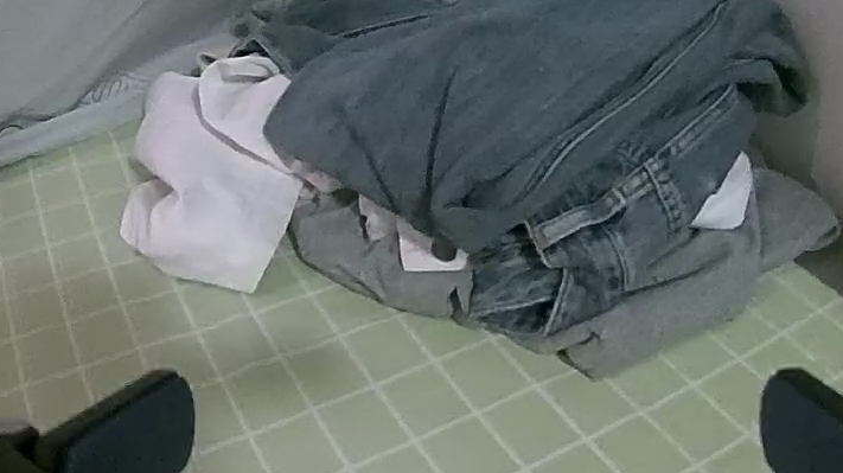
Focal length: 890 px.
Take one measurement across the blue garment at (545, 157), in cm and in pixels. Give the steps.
True size ≈ 29.2 cm
Edge pixels: (278, 149), (730, 163)
Apparent size = √((730 − 278)² + (163 − 149)²) = 452 px
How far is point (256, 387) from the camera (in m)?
0.469
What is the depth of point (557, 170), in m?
0.485
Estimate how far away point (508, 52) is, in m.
0.547
